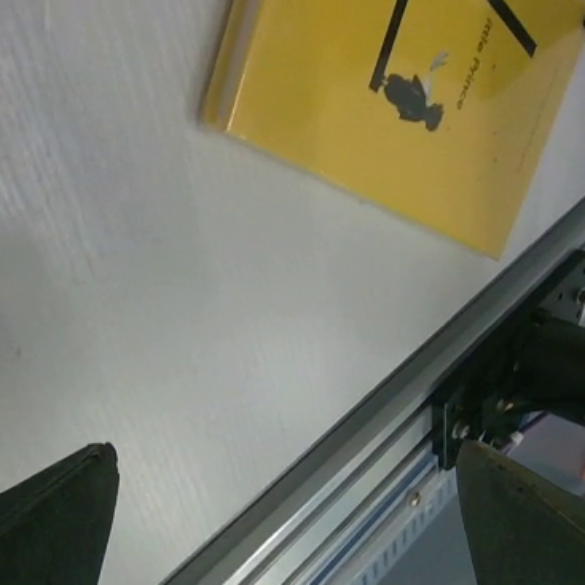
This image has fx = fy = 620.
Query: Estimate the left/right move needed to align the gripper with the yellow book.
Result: Should be 4.9cm to the right.
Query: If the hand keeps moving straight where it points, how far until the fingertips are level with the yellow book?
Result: The yellow book: 15.2cm.
